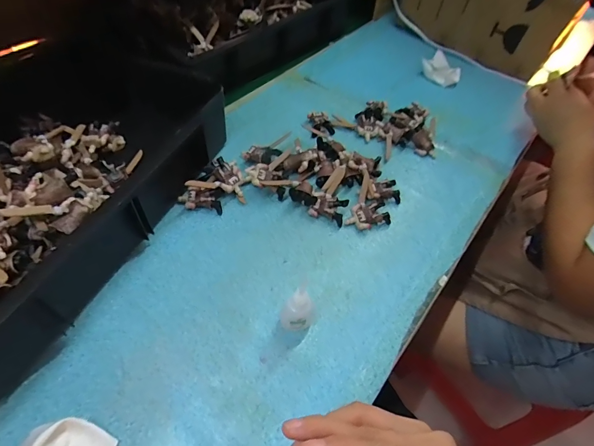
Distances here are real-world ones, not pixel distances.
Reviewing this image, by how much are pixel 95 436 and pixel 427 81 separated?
28.46 inches

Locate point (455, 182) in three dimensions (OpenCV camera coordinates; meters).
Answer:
(0.236, -0.060, 0.530)

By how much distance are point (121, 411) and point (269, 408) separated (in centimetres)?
13.7

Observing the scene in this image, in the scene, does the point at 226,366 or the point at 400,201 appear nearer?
the point at 226,366

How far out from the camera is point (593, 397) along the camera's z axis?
57.2cm

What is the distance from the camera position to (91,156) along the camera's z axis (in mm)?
485

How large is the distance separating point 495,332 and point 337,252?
376 millimetres

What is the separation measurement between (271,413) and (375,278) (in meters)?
0.188

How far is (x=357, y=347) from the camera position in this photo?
0.381 metres

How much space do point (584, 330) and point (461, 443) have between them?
67.3 cm

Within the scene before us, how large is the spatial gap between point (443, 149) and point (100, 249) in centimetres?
51.5

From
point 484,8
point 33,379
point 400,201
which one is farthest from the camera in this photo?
point 484,8

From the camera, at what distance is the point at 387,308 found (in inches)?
16.11

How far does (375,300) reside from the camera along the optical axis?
16.22 inches

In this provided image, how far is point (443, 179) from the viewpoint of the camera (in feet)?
1.740

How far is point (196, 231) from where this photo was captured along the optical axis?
1.489ft

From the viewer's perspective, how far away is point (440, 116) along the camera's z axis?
632 millimetres

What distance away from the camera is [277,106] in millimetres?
611

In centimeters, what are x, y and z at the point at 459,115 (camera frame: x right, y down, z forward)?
(28.0, -18.4, 61.1)

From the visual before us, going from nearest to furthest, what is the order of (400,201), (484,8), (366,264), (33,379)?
(33,379) → (366,264) → (400,201) → (484,8)

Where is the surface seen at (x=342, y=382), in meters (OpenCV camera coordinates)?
(0.046, 0.161, 0.360)

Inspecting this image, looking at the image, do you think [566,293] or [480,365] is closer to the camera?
[566,293]
